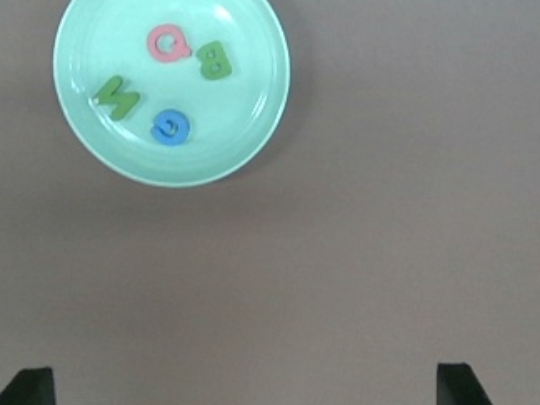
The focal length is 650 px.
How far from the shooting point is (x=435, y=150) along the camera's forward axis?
0.56 meters

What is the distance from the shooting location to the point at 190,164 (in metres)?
0.57

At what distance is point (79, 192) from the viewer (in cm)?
59.6

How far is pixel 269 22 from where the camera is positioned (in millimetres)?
521

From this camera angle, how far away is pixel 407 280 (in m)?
0.60

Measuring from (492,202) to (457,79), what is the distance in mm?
116

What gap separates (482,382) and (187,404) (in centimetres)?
28.6

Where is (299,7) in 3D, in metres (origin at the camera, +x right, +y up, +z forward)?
(0.025, 0.165, 0.534)

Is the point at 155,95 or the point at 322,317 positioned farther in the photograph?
the point at 322,317

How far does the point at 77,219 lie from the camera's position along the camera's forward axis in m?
0.60

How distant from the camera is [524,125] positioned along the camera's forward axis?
550 mm

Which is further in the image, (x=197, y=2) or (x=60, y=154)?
(x=60, y=154)

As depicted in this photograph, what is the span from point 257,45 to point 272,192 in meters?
0.13

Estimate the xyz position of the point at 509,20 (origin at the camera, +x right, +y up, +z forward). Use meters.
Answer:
(0.202, 0.153, 0.524)

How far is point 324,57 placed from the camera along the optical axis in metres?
0.55

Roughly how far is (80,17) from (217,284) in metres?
0.27

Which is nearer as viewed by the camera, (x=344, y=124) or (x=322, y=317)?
(x=344, y=124)

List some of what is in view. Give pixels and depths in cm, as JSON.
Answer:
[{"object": "pale green plate", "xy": [252, 114], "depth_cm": 55.8}]
